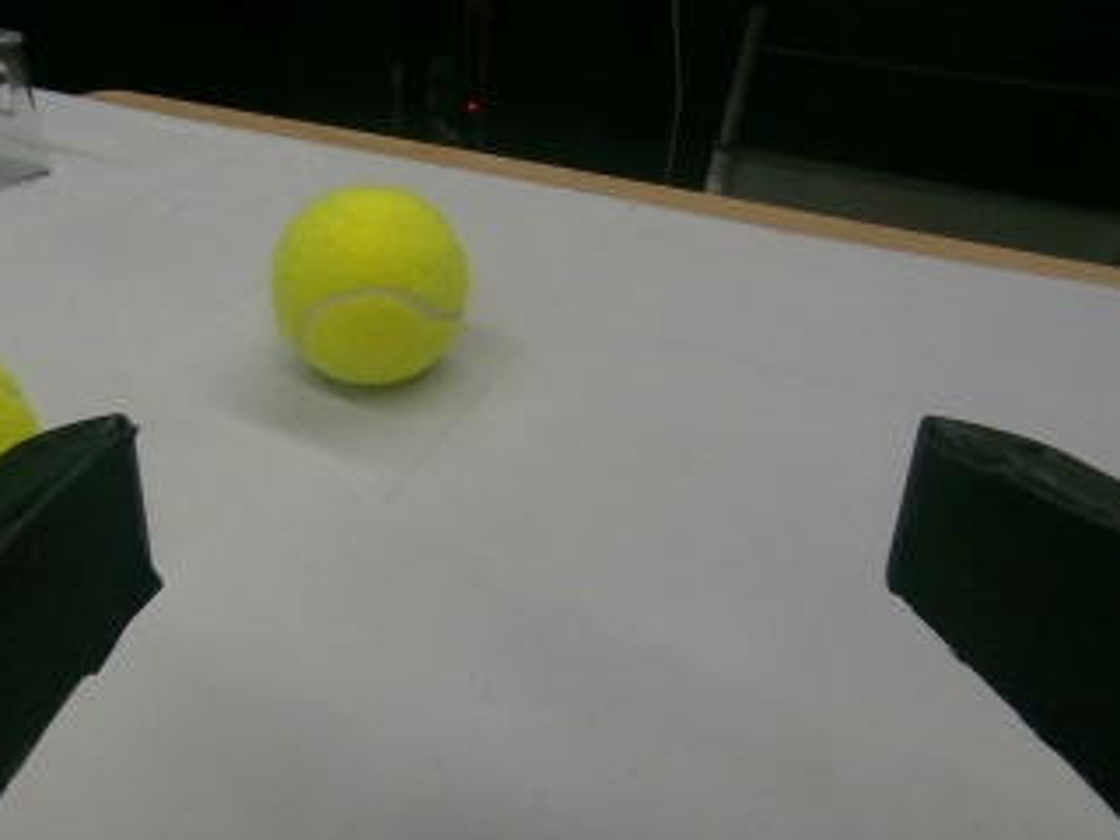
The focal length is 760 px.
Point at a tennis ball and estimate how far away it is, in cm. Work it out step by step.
Pixel: (369, 253)
Edge pixels: (371, 187), (371, 383)
Apparent span = 383 - 187 = 196 px
Real span ≈ 6.2 cm
Distance from the camera = focal length × real span / apparent span = 760 × 6.2 / 196 = 24.0 cm
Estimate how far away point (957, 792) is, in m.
0.15
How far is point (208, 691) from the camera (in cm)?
16.8
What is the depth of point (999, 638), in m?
0.07
